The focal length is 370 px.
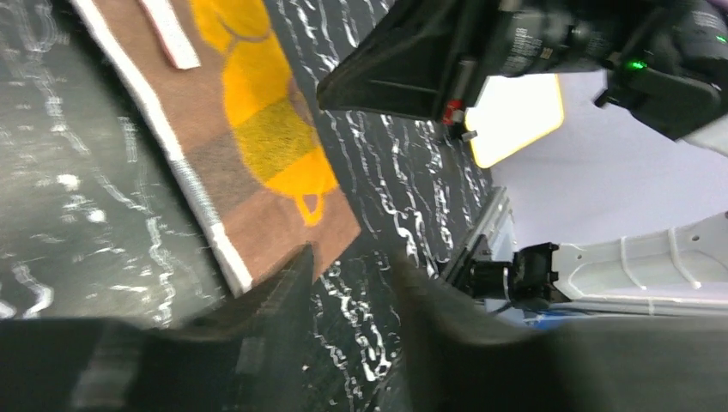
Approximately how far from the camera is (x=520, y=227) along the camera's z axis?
0.84 metres

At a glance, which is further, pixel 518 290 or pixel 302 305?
pixel 518 290

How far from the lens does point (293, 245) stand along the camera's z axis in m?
0.30

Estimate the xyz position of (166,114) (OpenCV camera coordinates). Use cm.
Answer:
(-11.5, -5.7, 22.1)

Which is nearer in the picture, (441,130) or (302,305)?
(302,305)

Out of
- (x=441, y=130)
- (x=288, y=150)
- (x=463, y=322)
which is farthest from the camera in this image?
(x=441, y=130)

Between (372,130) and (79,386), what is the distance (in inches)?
16.39

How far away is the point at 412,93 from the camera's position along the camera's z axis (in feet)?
0.84

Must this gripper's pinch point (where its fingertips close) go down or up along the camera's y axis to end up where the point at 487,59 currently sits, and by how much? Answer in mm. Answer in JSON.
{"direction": "up", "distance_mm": 110}

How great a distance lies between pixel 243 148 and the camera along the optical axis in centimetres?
26.3

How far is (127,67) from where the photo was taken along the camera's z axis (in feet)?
0.67

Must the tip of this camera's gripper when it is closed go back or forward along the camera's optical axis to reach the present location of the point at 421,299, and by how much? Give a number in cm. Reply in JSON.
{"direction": "back", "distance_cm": 5.9}

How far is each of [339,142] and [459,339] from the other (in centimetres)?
33.5

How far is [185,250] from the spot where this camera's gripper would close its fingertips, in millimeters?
143

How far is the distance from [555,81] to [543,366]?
74.6 centimetres

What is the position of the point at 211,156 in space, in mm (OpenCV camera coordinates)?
(-96, -35, 243)

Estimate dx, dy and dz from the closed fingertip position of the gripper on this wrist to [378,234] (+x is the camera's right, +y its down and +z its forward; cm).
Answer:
(2.5, 1.0, 27.0)

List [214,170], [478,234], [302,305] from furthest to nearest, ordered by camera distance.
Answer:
[478,234] > [214,170] > [302,305]

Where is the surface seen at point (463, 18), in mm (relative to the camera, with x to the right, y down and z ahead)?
(60, -108, 208)

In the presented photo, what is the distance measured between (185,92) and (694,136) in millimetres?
348

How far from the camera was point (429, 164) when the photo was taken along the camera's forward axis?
1.774ft

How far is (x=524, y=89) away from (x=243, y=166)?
552 millimetres

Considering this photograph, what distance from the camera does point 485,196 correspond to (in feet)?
2.38

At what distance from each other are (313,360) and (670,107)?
1.061ft

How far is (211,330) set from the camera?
0.230 ft

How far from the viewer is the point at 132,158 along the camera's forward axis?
0.22 meters
